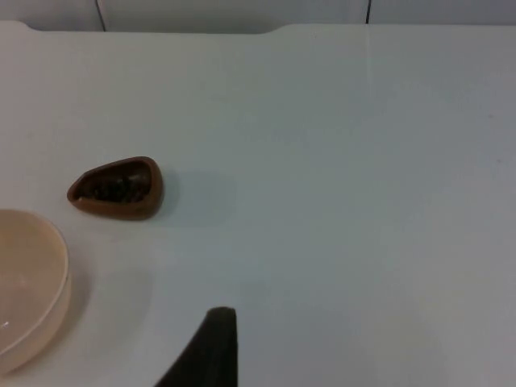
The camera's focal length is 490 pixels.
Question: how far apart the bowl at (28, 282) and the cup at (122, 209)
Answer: Estimated: 106 millimetres.

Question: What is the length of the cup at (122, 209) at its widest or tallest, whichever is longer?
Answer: Best guess, 95 millimetres.

